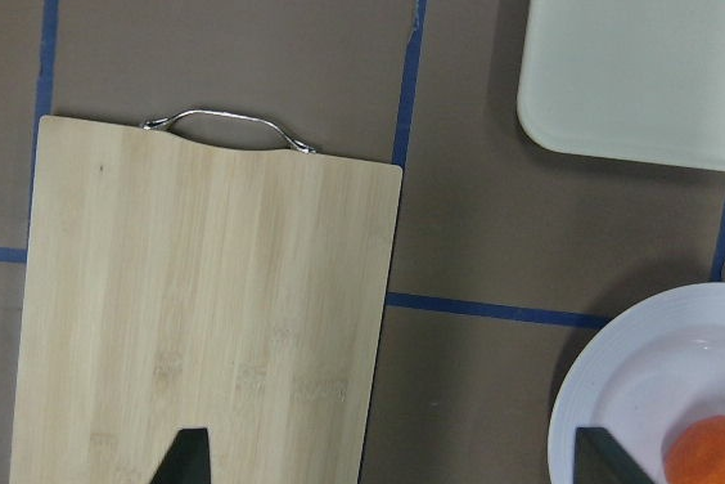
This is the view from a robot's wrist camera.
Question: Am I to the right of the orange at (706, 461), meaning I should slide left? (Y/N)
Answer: N

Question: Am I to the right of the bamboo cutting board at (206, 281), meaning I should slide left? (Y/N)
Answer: Y

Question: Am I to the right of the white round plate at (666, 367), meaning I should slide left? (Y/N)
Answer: N

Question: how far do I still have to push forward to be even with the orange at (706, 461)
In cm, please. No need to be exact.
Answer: Looks like 23 cm.

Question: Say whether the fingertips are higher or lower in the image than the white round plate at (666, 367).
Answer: In the image, the fingertips appear lower than the white round plate at (666, 367).

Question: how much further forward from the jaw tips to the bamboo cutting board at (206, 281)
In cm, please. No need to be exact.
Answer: About 24 cm along the axis.

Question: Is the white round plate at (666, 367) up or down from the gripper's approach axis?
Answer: In the gripper's own frame, the vertical direction toward the white round plate at (666, 367) is down.

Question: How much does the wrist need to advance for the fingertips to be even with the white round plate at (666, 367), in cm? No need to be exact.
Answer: The white round plate at (666, 367) is 26 cm ahead.

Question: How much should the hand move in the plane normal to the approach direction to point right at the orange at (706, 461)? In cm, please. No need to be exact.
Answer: The sideways and vertical offset from the gripper's axis to the orange at (706, 461) is 24 cm to the right and 13 cm down.

